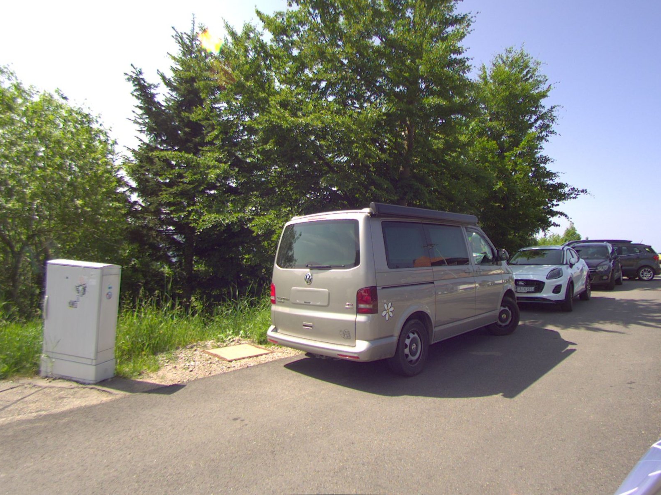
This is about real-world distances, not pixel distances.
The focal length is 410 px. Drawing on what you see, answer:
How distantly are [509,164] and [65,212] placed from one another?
1444 centimetres

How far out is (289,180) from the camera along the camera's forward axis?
1347cm

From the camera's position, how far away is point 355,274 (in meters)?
4.48

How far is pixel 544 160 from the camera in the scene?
57.3 ft

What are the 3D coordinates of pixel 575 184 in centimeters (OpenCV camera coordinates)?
(1078, -268, 1786)

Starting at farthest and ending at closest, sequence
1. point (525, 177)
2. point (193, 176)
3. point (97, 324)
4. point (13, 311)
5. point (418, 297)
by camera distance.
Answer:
point (525, 177)
point (97, 324)
point (193, 176)
point (13, 311)
point (418, 297)

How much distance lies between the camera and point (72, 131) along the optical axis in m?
9.61

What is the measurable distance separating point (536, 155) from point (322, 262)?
51.5 ft

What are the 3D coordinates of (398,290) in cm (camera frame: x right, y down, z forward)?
(78, 47, 467)

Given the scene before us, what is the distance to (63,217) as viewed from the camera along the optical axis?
9655 mm

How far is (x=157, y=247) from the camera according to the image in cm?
1210

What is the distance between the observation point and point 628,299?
11.0m

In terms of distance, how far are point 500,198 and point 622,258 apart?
272 inches

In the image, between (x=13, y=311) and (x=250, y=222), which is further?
(x=250, y=222)

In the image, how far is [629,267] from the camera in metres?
17.9

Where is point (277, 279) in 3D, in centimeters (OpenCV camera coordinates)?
(-69, 40, 537)

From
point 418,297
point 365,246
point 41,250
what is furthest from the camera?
point 41,250

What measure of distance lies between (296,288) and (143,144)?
920 centimetres

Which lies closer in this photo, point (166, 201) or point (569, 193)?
point (166, 201)

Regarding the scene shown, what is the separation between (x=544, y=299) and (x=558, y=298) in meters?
0.32

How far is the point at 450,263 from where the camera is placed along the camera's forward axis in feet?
18.5

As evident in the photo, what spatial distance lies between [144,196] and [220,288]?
140 inches

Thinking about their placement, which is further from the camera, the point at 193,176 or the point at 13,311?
the point at 193,176
